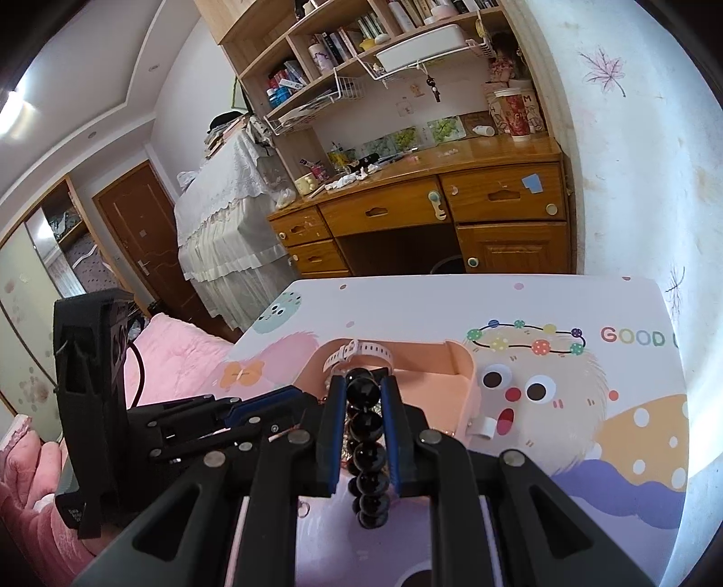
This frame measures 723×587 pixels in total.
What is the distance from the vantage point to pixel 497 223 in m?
0.681

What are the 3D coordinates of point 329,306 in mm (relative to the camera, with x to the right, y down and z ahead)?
(-55, -7, 463)

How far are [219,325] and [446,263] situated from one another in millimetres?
2122

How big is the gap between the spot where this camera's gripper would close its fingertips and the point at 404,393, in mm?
150

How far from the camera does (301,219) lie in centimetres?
109.4

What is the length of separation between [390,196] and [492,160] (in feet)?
1.122

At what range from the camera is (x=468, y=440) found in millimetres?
193

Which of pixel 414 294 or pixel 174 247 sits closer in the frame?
pixel 414 294

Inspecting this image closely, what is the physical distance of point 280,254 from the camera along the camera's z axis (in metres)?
1.388

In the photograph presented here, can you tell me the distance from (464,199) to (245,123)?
116.8 cm

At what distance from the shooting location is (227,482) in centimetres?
5.7

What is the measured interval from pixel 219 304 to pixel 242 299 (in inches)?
19.07

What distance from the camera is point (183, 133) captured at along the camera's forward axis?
5.959 feet

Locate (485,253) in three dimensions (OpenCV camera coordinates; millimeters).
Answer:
(368, -172, 766)

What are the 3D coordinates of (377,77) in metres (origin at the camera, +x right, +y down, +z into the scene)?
(0.052, -0.815, 0.712)

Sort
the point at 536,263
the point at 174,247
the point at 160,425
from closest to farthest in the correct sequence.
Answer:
the point at 160,425 < the point at 536,263 < the point at 174,247

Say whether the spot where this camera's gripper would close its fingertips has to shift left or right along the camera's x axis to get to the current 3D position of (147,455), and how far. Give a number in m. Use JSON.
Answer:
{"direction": "left", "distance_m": 0.114}

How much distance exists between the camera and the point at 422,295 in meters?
0.381

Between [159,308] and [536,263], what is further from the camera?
[159,308]

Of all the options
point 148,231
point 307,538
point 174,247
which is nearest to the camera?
point 307,538

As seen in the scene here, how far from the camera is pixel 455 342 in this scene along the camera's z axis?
0.226 m

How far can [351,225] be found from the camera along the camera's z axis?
979 mm

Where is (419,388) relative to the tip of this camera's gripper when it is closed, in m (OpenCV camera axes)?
(0.055, 0.041, 0.134)

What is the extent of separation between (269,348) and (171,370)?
2.444 feet

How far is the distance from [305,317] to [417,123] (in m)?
1.100

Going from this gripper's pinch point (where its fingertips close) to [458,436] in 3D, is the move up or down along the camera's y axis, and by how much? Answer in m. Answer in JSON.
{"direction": "down", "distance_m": 0.050}

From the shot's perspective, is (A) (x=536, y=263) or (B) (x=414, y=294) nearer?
(B) (x=414, y=294)
